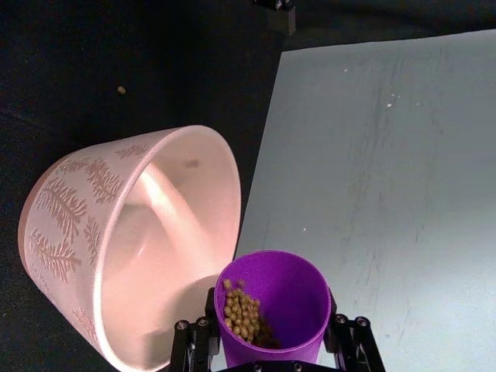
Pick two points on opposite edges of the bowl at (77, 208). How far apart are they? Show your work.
True span ~ 11.6 cm
Edge pixels: (67, 319), (209, 129)
Span in the image = sqrt((209 - 67)**2 + (319 - 129)**2) = 237 px
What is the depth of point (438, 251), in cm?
62.6
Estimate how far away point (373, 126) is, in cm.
71.9
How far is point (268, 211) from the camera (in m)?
0.760
